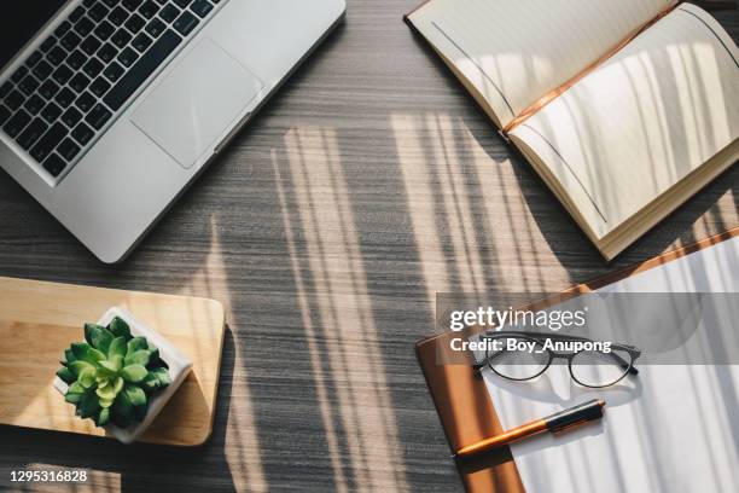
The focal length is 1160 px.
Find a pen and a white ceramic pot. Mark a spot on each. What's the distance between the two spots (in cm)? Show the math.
Pen: at (539, 427), depth ≈ 100.0 cm
White ceramic pot: at (166, 355), depth ≈ 98.5 cm
Difference across the image ≈ 32.5 cm
Depth difference = 100.0 − 98.5 = 1.5 cm
Distance = √(difference across the image² + depth difference²) = √(32.5² + 1.5²) = 32.5 cm
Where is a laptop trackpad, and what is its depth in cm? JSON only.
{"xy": [197, 103], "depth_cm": 106.1}
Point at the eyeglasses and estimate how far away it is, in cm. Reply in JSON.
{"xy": [541, 358], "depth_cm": 101.9}
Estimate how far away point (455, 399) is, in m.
1.017
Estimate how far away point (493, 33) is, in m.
1.051
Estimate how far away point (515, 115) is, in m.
1.043
